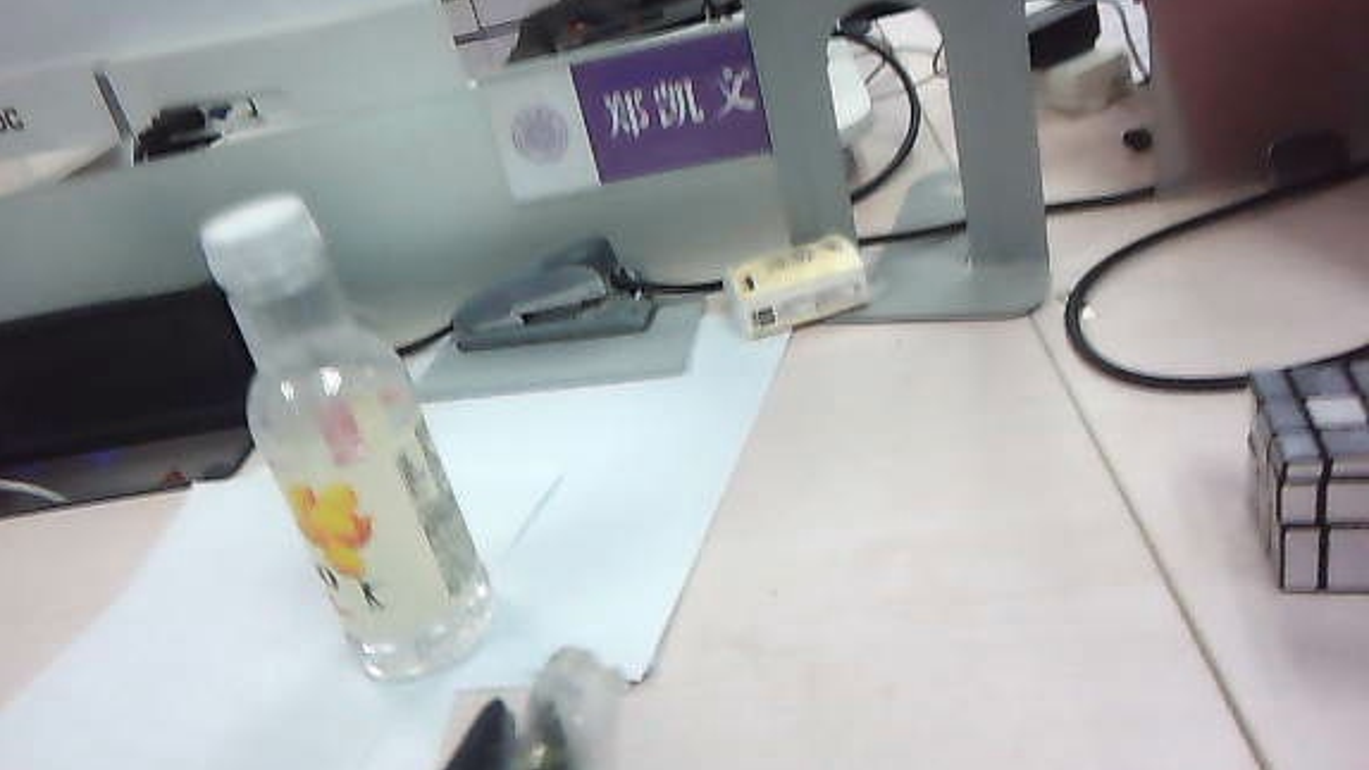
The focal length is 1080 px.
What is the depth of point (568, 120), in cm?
68.2
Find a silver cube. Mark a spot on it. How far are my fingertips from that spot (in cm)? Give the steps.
Where the fingertips would meet: pixel (518, 718), depth ≈ 9.6 cm
Silver cube: pixel (1317, 468), depth ≈ 36.3 cm
Forward = object depth - fingertip depth = 36.3 - 9.6 = 26.7 cm
Right of the fingertips ≈ 24.2 cm
Down from the fingertips ≈ 2.0 cm
Distance = √(forward² + right² + down²) = √(26.7² + 24.2² + 2.0²) = 36.1 cm
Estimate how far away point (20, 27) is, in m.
0.919
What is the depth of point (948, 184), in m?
0.763
